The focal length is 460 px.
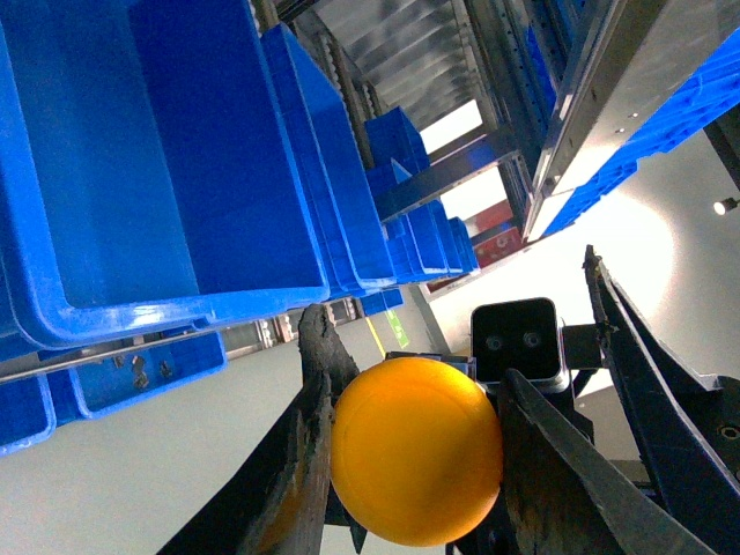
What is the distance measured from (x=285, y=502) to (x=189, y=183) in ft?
1.88

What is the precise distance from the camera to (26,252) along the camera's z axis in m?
0.21

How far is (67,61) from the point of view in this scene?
48.5 centimetres

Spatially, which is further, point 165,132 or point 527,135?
point 527,135

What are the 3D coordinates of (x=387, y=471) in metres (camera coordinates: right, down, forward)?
(0.004, 0.036, 0.088)

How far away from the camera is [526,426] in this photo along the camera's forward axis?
0.261 ft

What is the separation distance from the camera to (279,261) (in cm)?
54.2

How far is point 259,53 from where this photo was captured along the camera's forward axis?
548 millimetres

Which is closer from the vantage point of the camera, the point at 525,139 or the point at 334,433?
the point at 334,433

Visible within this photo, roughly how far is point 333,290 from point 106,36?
1.392 feet

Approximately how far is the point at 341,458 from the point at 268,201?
48.5cm

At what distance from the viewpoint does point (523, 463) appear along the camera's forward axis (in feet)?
0.26

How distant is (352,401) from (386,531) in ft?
0.08

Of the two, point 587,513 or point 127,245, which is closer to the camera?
point 587,513

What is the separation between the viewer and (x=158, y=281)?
1.694 feet

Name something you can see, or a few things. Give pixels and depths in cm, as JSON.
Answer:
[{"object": "yellow button", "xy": [416, 452], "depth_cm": 8.8}]

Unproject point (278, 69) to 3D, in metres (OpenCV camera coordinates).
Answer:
(-0.124, -0.291, 0.630)

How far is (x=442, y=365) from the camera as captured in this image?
0.312 ft
